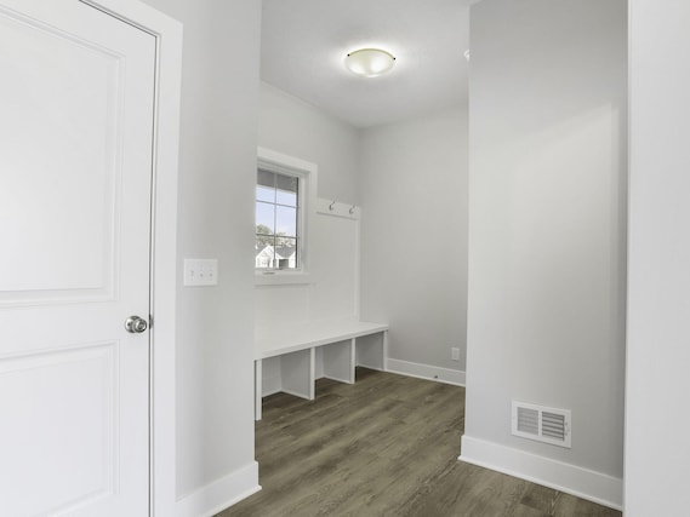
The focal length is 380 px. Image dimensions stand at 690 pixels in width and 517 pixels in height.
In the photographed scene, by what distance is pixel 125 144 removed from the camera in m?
1.46

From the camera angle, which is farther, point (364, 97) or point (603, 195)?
point (364, 97)

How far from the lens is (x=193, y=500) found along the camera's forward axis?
1653 millimetres

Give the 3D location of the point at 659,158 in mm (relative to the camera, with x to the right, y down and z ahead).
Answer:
(451, -145, 547)

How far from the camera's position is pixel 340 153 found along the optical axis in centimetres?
422

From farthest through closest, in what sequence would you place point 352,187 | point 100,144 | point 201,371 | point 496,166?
point 352,187
point 496,166
point 201,371
point 100,144

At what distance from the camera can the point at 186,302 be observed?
1.65 metres

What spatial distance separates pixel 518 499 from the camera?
73.4 inches

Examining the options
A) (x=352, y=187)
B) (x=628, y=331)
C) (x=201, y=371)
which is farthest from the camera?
(x=352, y=187)

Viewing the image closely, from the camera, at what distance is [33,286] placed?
125 cm

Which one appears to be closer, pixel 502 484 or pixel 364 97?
pixel 502 484

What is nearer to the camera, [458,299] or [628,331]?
[628,331]

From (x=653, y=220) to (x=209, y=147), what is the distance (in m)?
1.65

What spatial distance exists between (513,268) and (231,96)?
5.62 ft

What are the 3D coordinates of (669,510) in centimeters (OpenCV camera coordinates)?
(42, 33, 50)

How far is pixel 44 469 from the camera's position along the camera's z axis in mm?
1273

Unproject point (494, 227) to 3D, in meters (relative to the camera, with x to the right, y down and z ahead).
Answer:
(0.86, -0.18, 2.20)

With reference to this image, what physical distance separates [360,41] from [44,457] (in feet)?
9.26

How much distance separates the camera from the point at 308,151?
12.6ft

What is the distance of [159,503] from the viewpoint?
1544mm

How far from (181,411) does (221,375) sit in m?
0.22

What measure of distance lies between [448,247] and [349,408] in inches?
71.3

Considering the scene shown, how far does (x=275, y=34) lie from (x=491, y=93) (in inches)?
59.5
